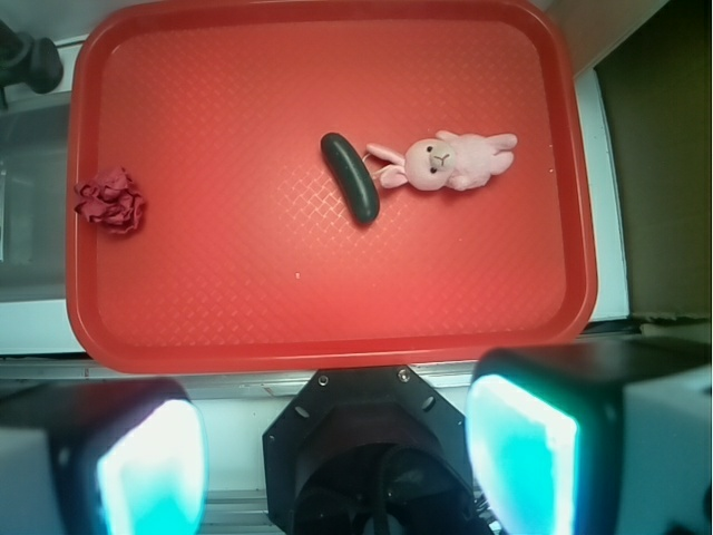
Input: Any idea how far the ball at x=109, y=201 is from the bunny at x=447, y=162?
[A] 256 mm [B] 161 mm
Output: [A]
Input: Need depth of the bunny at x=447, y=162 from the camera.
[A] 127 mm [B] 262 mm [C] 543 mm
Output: [B]
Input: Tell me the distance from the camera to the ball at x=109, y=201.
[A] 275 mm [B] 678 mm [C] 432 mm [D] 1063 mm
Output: [A]
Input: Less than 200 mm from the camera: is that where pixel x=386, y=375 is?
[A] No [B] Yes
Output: [A]
